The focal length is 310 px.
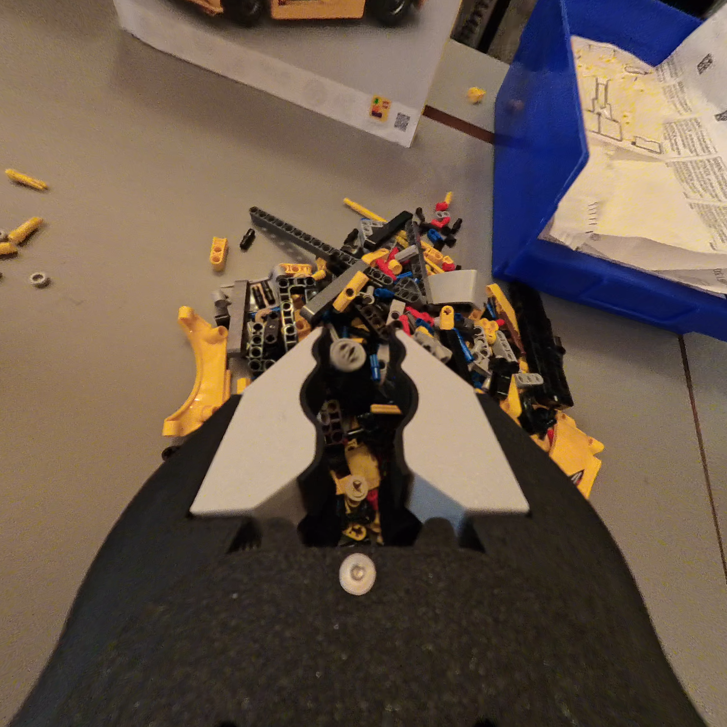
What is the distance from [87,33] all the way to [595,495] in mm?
533

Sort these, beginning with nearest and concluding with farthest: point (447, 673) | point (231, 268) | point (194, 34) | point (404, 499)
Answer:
point (447, 673)
point (404, 499)
point (231, 268)
point (194, 34)

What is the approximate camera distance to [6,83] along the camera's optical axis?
0.725 feet

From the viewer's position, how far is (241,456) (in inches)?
2.93

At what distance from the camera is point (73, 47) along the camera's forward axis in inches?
9.72

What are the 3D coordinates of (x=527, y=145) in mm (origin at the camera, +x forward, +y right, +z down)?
(235, 126, -168)

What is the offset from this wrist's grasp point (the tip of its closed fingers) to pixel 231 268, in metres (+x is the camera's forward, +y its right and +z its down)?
(0.054, -0.089, -0.049)

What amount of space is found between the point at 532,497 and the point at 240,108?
348mm

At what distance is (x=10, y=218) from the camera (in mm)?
186

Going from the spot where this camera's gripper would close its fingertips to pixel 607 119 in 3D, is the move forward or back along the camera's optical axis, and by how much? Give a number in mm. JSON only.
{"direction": "forward", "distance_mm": 111}

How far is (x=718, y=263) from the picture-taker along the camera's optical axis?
0.686 ft

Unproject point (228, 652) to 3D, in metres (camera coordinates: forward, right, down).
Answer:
(0.042, -0.018, 0.040)

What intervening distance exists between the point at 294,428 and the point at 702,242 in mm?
297

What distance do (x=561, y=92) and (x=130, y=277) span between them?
0.299 meters

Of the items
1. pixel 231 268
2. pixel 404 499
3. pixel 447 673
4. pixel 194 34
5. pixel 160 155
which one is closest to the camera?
pixel 447 673

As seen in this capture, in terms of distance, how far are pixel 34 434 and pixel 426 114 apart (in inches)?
16.11

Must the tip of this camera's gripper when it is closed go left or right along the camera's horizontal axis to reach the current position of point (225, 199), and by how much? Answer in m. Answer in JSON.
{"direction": "left", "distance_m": 0.101}

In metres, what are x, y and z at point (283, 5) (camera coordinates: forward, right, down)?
(0.229, -0.060, -0.269)

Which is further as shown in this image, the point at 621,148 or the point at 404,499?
the point at 621,148

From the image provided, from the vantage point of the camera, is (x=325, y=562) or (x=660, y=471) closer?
(x=325, y=562)

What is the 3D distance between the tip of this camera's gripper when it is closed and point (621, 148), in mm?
291

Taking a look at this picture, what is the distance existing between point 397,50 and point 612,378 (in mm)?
309

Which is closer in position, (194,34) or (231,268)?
(231,268)

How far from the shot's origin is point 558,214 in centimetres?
19.8

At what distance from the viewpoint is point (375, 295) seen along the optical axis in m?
0.184

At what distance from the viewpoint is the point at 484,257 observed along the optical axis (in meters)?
0.261

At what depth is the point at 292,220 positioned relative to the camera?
23.2 centimetres
